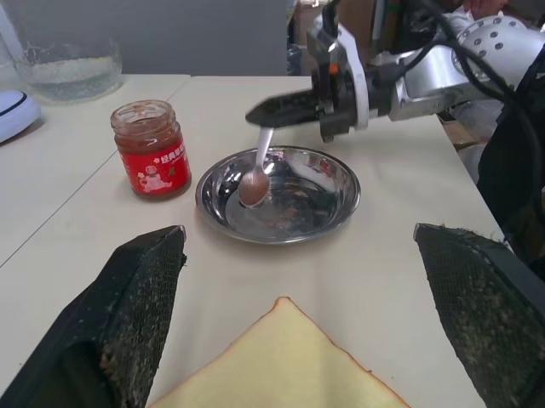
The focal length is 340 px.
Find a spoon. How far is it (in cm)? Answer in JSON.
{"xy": [254, 184], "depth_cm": 30.9}
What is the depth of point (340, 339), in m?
0.200
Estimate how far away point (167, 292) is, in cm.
8.5
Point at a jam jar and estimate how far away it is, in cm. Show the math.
Position in the image: (146, 127)
Endpoints: (139, 101), (163, 197)
Apparent size = √((163 - 139)² + (197 - 101)²) = 99 px
Actual size ≈ 8.7 cm
Distance from the camera = focal length · actual size / apparent size = 340 · 8.7 / 99 = 29.9 cm
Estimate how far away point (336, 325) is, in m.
0.207
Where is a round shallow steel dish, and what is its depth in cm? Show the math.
Position in the image: (312, 195)
Endpoints: (196, 195), (359, 195)
Apparent size = 359 - 196 = 163 px
Actual size ≈ 13.4 cm
Distance from the camera = focal length · actual size / apparent size = 340 · 13.4 / 163 = 28.0 cm
